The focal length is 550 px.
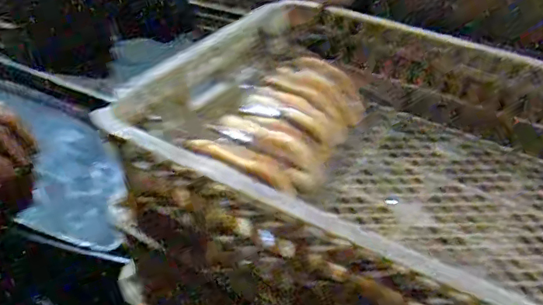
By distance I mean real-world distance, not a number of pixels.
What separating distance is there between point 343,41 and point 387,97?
101 millimetres

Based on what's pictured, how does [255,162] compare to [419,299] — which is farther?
[255,162]

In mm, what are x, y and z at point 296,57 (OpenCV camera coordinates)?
(35, -135, 787)

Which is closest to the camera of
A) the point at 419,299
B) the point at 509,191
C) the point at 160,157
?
the point at 419,299

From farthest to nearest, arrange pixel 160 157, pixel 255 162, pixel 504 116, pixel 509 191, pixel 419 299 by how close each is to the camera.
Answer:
pixel 504 116 > pixel 509 191 > pixel 255 162 > pixel 160 157 > pixel 419 299

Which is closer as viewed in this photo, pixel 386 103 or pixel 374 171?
pixel 374 171

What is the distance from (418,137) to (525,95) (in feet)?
0.464

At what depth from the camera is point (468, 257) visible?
584 millimetres

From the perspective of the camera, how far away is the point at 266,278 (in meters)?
0.516

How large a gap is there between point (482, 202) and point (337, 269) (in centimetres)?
27.1

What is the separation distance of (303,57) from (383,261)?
16.42 inches

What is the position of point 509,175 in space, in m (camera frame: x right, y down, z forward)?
(0.295, 0.029, 0.691)

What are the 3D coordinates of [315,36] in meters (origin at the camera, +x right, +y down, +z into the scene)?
(0.062, -0.164, 0.789)

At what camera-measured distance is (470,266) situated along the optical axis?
1.874 ft

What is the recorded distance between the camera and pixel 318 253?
1.514ft

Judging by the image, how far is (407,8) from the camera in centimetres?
117.4

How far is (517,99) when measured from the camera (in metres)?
0.726

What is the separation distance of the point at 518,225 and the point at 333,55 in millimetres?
336

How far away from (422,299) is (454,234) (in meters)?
0.210

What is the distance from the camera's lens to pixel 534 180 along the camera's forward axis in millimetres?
681

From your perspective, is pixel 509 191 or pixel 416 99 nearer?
pixel 509 191

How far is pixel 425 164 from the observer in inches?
27.93

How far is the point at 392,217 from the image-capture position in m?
0.619
